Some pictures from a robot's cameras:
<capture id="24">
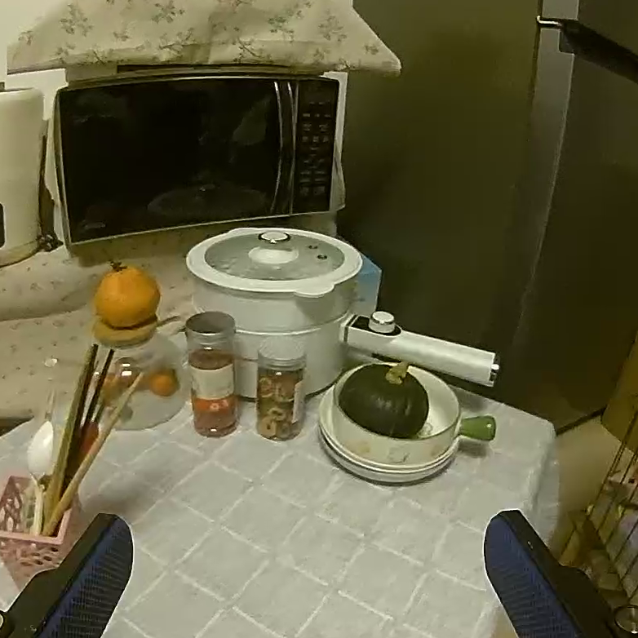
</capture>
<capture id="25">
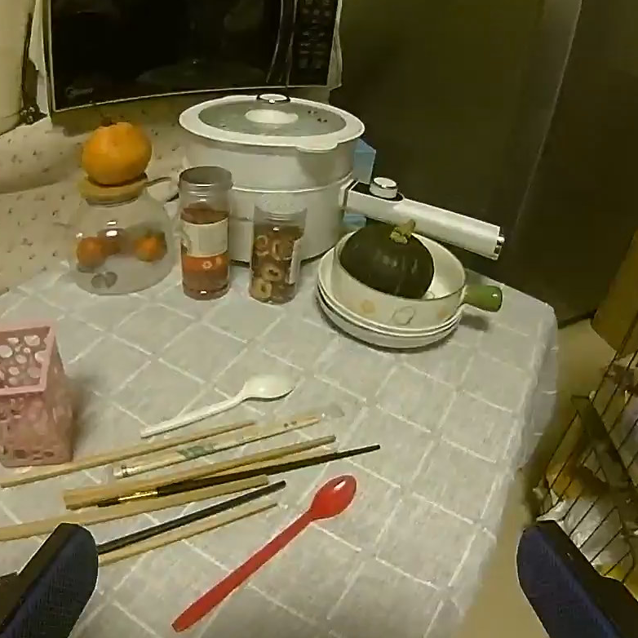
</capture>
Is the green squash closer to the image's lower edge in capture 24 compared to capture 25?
yes
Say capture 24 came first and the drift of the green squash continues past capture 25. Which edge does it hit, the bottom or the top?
the top
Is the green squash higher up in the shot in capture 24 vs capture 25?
no
